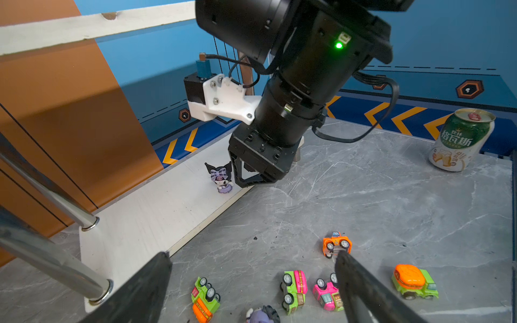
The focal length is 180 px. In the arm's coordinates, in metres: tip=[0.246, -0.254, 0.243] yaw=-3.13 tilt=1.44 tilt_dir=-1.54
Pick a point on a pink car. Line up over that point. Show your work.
Pink car: at (325, 292)
Going straight down, the gripper lands: below the picture
Gap right in the picture: about 0.078 m
Gap up in the picture: about 0.059 m
Picture right, in the arm's axes = (cos(yaw), sin(yaw)) = (cos(-3.13), sin(-3.13)) = (-1.000, -0.012)
Picture up, in the arm's axes = (-sin(yaw), cos(yaw)) = (0.012, -1.000)
Move = gap right * picture right + gap up * picture up = 0.078 * (-1.000, -0.012) + 0.059 * (0.012, -1.000) = (-0.077, -0.060) m
Goal = tip + move = (0.246, -0.254) + (-0.077, -0.060) = (0.169, -0.314) m
Distance to move = sqrt((-0.077)^2 + (-0.060)^2) = 0.098 m
Lined up before the move (within 0.02 m)? 0.098 >= 0.02, so no
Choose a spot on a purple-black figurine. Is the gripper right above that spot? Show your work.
Purple-black figurine: at (221, 173)
Going straight down, the gripper lands: below the picture
Gap right in the picture: about -0.068 m
Gap up in the picture: about 0.212 m
Picture right, in the arm's axes = (cos(yaw), sin(yaw)) = (cos(-3.13), sin(-3.13)) = (-1.000, -0.012)
Picture up, in the arm's axes = (-sin(yaw), cos(yaw)) = (0.012, -1.000)
Move = gap right * picture right + gap up * picture up = -0.068 * (-1.000, -0.012) + 0.212 * (0.012, -1.000) = (0.071, -0.211) m
Goal = tip + move = (0.246, -0.254) + (0.071, -0.211) = (0.317, -0.465) m
Distance to move = sqrt(0.071^2 + (-0.211)^2) = 0.223 m
Lined up (within 0.02 m)? 0.223 >= 0.02, so no
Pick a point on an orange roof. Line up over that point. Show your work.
Orange roof: at (412, 277)
Going straight down, the gripper lands: below the picture
Gap right in the picture: about 0.191 m
Gap up in the picture: about 0.064 m
Picture right, in the arm's axes = (cos(yaw), sin(yaw)) = (cos(-3.13), sin(-3.13)) = (-1.000, -0.012)
Picture up, in the arm's axes = (-sin(yaw), cos(yaw)) = (0.012, -1.000)
Move = gap right * picture right + gap up * picture up = 0.191 * (-1.000, -0.012) + 0.064 * (0.012, -1.000) = (-0.190, -0.066) m
Goal = tip + move = (0.246, -0.254) + (-0.190, -0.066) = (0.056, -0.320) m
Distance to move = sqrt((-0.190)^2 + (-0.066)^2) = 0.201 m
Lined up before the move (within 0.02 m)? 0.201 >= 0.02, so no
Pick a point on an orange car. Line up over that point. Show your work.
Orange car: at (338, 240)
Going straight down, the gripper lands: below the picture
Gap right in the picture: about 0.120 m
Gap up in the picture: about 0.125 m
Picture right, in the arm's axes = (cos(yaw), sin(yaw)) = (cos(-3.13), sin(-3.13)) = (-1.000, -0.012)
Picture up, in the arm's axes = (-sin(yaw), cos(yaw)) = (0.012, -1.000)
Move = gap right * picture right + gap up * picture up = 0.120 * (-1.000, -0.012) + 0.125 * (0.012, -1.000) = (-0.118, -0.126) m
Goal = tip + move = (0.246, -0.254) + (-0.118, -0.126) = (0.128, -0.380) m
Distance to move = sqrt((-0.118)^2 + (-0.126)^2) = 0.173 m
Lined up before the move (within 0.02 m)? 0.173 >= 0.02, so no
